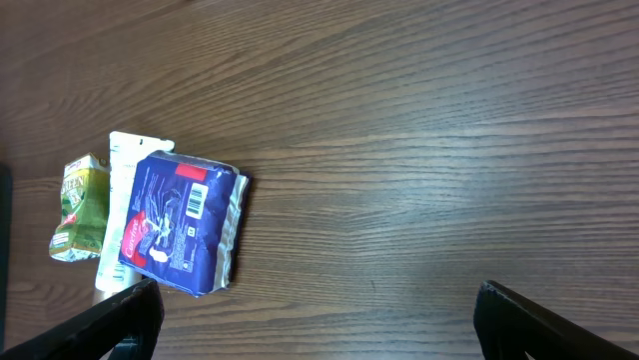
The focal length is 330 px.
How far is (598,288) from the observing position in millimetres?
241

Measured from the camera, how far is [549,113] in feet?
0.86

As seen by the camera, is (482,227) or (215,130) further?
(215,130)

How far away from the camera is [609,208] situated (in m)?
0.24

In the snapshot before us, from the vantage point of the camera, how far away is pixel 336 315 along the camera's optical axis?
1.028ft

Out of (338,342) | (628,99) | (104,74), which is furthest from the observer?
(104,74)

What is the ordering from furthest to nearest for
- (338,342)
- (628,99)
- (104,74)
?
(104,74) → (338,342) → (628,99)

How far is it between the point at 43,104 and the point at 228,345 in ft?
1.61

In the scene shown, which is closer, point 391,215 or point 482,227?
point 482,227

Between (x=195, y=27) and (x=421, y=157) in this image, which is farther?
(x=195, y=27)

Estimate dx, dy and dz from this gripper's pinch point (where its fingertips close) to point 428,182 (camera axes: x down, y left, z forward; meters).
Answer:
(-0.031, -0.102, 0.197)

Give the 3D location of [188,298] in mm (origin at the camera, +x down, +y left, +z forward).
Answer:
(142, 152, 381)

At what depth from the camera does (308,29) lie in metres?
0.35

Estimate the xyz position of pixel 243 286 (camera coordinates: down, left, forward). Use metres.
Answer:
(0.118, 0.080, 0.355)

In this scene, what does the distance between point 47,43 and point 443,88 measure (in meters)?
0.63

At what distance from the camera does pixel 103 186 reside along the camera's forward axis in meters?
0.42

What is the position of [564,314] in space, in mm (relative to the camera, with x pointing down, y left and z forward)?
(105, -191, 247)

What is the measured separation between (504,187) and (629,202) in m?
0.08

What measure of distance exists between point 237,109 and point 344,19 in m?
0.15

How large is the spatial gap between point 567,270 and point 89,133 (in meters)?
0.59

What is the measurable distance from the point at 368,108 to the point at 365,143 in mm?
35

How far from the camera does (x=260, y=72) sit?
1.215 ft

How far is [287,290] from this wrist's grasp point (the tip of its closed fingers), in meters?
0.26

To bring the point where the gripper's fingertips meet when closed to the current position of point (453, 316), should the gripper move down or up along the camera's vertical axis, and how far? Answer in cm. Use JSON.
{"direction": "down", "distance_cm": 8.3}

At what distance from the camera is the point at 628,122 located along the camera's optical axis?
0.796ft

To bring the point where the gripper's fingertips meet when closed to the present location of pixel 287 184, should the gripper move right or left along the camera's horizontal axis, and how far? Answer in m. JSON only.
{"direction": "left", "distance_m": 0.031}

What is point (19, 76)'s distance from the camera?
55.5 cm
